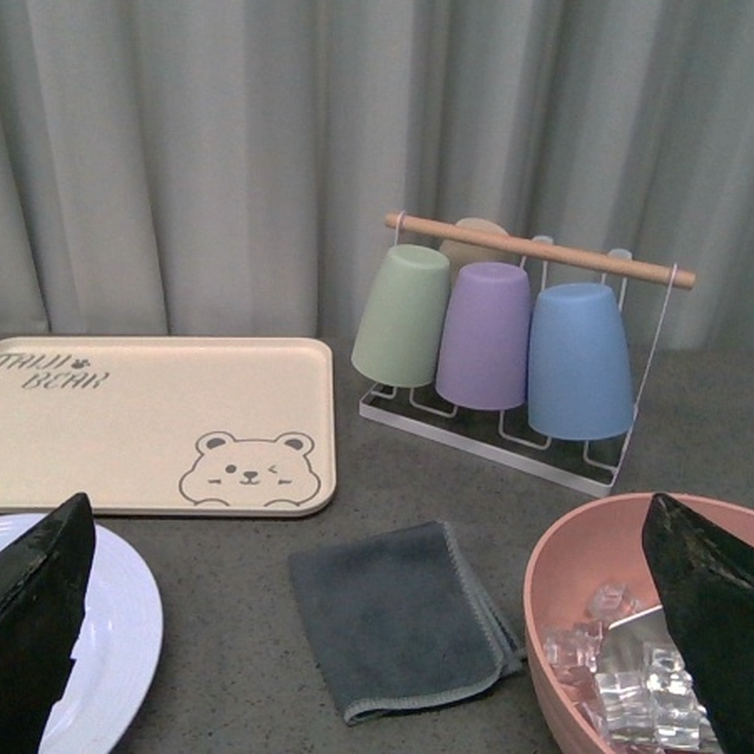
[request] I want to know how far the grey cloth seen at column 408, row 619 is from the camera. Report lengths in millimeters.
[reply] 427
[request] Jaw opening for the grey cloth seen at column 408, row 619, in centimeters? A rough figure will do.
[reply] 12
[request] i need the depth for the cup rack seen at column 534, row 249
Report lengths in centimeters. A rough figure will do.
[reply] 55
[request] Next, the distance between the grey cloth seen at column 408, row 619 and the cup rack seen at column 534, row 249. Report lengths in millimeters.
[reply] 311
